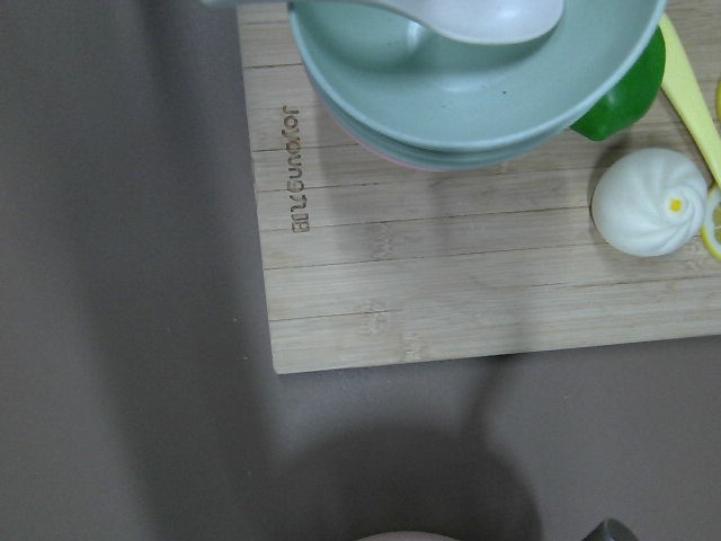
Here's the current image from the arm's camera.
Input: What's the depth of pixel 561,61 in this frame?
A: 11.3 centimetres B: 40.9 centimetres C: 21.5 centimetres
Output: C
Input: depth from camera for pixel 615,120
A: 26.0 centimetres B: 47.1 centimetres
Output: A
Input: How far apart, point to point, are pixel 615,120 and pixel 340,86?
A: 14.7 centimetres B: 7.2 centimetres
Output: A
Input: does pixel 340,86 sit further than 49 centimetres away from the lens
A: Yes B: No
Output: B
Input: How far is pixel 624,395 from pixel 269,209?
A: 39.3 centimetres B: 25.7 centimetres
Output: B
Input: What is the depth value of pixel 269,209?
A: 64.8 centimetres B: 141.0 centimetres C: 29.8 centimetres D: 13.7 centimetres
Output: C
